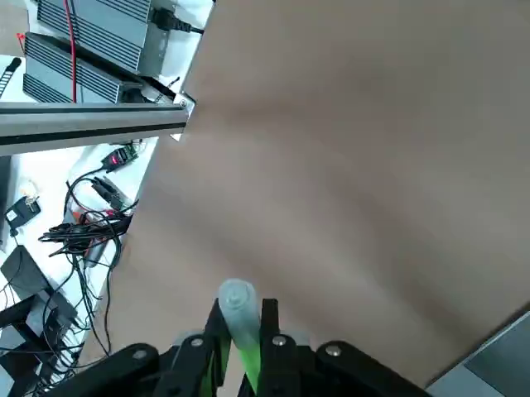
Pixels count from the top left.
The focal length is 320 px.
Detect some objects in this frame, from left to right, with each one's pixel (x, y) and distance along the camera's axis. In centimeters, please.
black power adapter: [25, 209]; 83.9 cm
gray metal power supply: [47, 78]; 60.7 cm
black cable bundle: [93, 228]; 70.9 cm
gray metal power supply: [122, 32]; 50.7 cm

